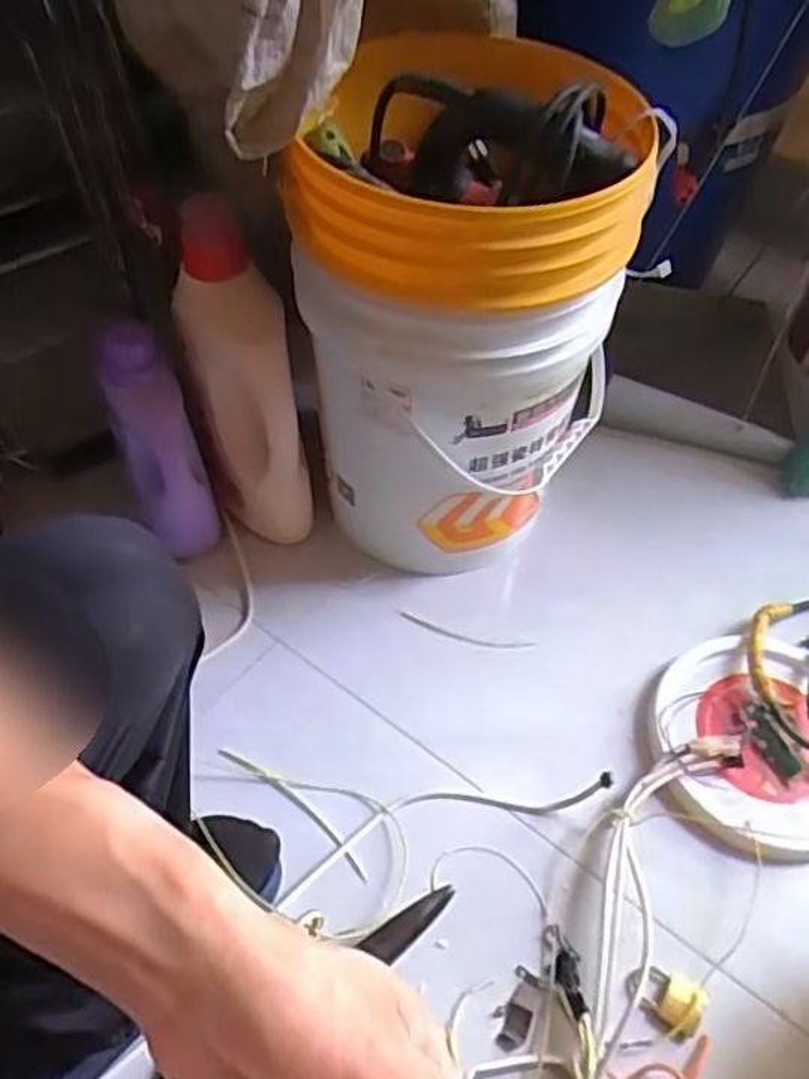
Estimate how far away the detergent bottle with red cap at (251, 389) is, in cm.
89.1
